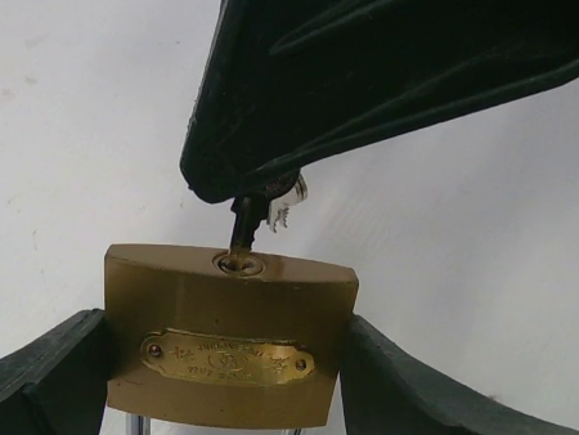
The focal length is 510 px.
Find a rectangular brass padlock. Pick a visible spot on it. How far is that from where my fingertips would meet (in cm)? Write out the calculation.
Where the fingertips would meet: at (225, 321), depth ≈ 15.0 cm
Rectangular brass padlock: at (225, 345), depth ≈ 13.6 cm
Forward = object depth − fingertip depth = 13.6 − 15.0 = -1.4 cm
Right of the fingertips ≈ 0.0 cm
Down from the fingertips ≈ 0.5 cm
Total distance = √(forward² + right² + down²) = √((-1.4)² + 0.0² + 0.5²) = 1.5 cm
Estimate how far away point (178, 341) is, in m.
0.14
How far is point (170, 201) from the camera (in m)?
0.27
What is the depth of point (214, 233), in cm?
26.4
